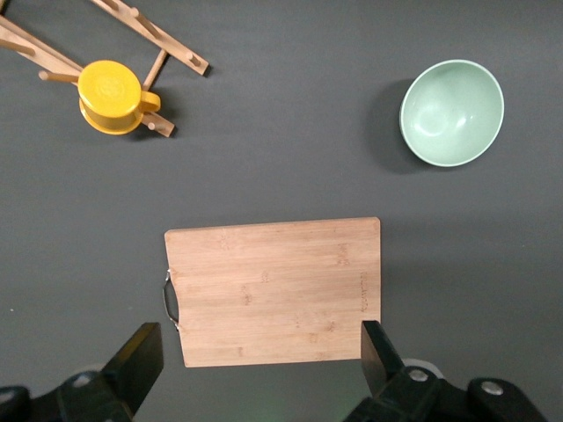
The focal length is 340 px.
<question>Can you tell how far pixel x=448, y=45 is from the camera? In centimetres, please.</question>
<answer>approximately 47 cm</answer>
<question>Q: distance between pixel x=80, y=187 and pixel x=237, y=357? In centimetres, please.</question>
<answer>approximately 37 cm</answer>
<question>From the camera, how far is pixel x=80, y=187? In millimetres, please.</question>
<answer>approximately 518 mm</answer>
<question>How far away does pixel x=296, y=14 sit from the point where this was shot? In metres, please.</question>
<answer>approximately 0.47 m</answer>
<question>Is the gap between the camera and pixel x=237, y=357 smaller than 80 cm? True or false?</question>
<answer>true</answer>
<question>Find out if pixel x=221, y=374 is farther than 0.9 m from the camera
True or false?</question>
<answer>false</answer>
